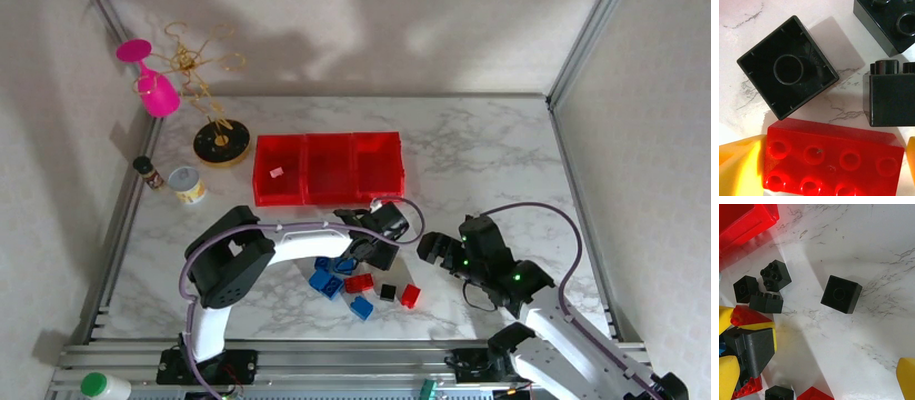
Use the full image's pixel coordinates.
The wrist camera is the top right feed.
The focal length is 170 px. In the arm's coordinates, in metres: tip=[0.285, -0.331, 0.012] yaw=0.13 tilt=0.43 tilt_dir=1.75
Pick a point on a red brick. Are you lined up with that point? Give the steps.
Red brick: pixel (834, 168)
Spot straight below the gripper: (839, 144)
Error right in the image ≈ -0.002 m
Error up in the image ≈ -0.004 m
Image right, in the arm's axes = (cos(yaw), sin(yaw)) = (cos(0.13), sin(0.13)) = (0.992, 0.130)
Image up, in the arm's axes = (-sin(yaw), cos(yaw)) = (-0.130, 0.992)
Move = error right · image right + error up · image up = -0.002 · (0.992, 0.130) + (-0.004) · (-0.130, 0.992) = (-0.001, -0.004) m
Target = tip + move = (0.285, -0.331) + (-0.001, -0.004) = (0.284, -0.335) m
Distance to move = √((-0.001)² + (-0.004)²) = 0.004 m
Lined up (within 0.02 m)? 0.004 < 0.02, so yes
